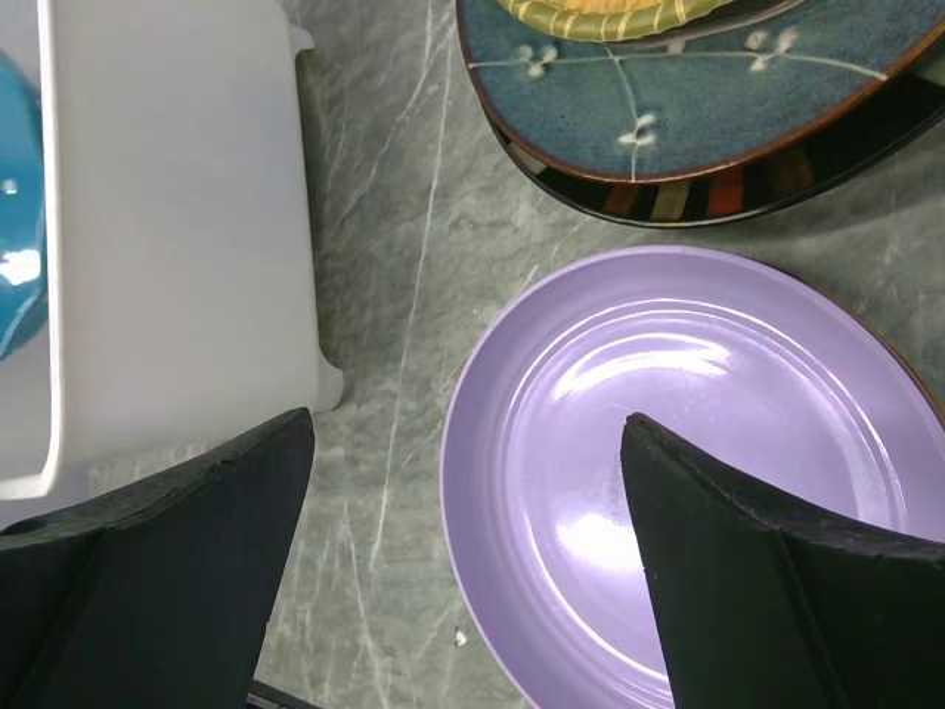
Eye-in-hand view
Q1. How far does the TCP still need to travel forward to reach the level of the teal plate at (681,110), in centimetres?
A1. 11.7 cm

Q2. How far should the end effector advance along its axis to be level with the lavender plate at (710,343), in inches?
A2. 2.4 in

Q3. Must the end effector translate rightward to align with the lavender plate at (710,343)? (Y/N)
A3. Y

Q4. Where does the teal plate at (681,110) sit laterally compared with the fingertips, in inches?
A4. right: 2.9 in

